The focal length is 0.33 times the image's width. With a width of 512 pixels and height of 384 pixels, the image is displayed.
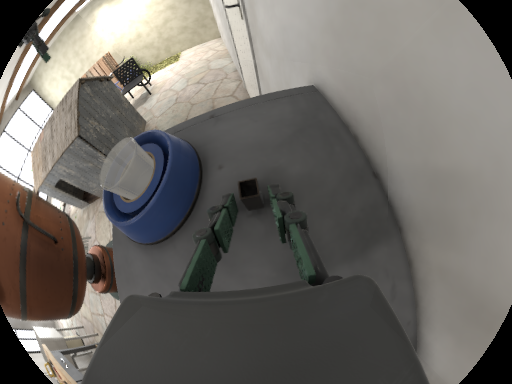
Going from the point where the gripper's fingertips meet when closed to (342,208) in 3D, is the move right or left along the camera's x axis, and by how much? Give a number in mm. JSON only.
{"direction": "right", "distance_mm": 110}

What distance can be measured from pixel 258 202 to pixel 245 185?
23mm

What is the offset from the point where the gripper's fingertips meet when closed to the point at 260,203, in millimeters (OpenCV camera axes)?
(9, -2, 16)

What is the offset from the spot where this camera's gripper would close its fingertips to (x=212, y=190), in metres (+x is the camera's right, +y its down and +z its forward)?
(-0.055, -0.017, 0.054)

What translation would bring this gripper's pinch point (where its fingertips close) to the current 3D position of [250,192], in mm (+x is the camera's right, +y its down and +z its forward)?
(-3, -15, 31)

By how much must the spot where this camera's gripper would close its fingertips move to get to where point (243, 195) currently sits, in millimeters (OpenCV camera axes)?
(-10, -11, 12)

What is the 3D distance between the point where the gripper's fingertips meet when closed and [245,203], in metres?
0.01

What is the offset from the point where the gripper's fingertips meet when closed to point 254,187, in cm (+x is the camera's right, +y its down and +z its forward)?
(0.2, -2.0, 1.9)

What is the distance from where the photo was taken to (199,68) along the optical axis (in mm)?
2091

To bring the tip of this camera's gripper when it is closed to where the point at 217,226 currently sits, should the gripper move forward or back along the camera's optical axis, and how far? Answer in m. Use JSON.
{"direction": "back", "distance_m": 0.048}

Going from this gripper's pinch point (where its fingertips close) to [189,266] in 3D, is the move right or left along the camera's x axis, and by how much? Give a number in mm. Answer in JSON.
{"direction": "left", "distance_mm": 34}

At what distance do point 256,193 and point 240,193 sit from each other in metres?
0.04

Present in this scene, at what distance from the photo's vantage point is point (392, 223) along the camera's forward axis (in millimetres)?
169

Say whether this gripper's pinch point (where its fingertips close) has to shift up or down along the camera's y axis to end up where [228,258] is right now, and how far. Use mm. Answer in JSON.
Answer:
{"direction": "down", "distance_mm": 64}

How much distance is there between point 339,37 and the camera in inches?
5.50

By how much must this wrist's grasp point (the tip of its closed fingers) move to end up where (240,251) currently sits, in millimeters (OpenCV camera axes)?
(-14, 55, 19)

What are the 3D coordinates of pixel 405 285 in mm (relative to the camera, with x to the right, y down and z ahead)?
(197, 123, 134)

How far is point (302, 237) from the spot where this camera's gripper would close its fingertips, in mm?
87

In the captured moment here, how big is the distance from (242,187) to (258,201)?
24 mm

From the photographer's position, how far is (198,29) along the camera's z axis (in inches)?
92.39
